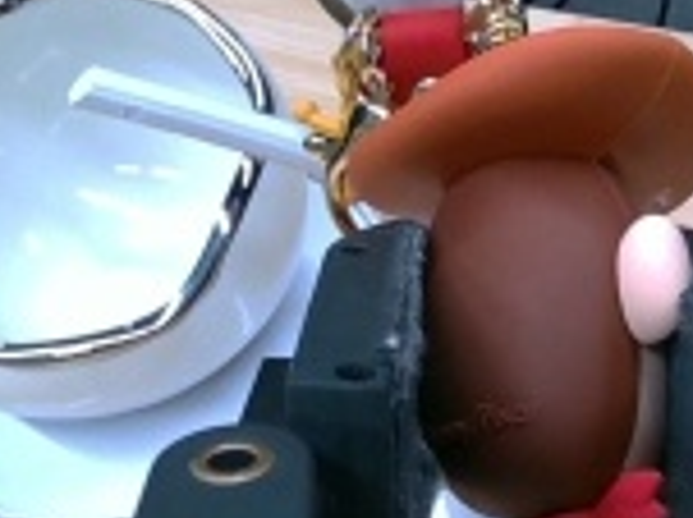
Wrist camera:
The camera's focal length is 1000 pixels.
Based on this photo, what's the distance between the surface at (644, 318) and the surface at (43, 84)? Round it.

11 in

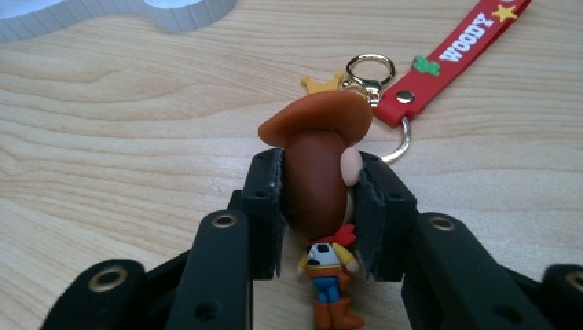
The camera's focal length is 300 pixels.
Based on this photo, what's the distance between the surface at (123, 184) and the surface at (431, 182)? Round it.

5 in

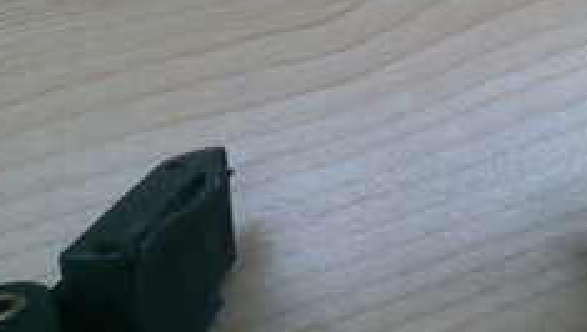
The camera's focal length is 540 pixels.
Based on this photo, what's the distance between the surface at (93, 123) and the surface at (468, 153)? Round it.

3 in

